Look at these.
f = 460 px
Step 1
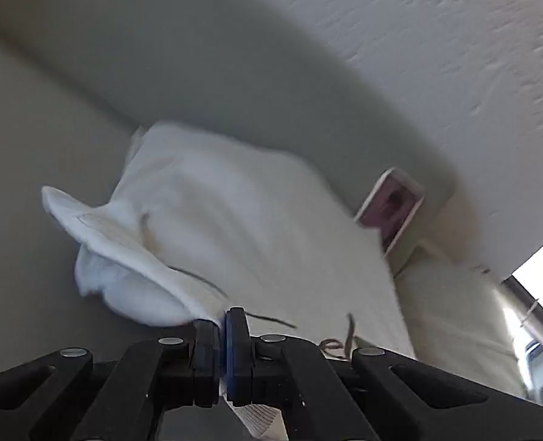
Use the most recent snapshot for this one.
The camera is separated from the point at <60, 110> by 0.563 metres.
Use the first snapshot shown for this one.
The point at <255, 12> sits 0.642 metres from the camera.
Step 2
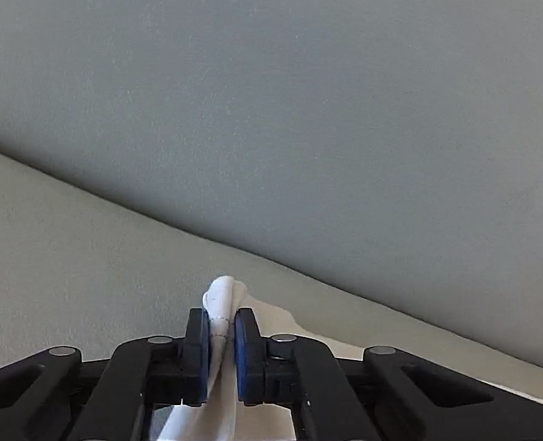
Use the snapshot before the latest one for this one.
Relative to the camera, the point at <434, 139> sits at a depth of 0.795 metres.
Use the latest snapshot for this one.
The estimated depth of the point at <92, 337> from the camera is 0.160 metres.
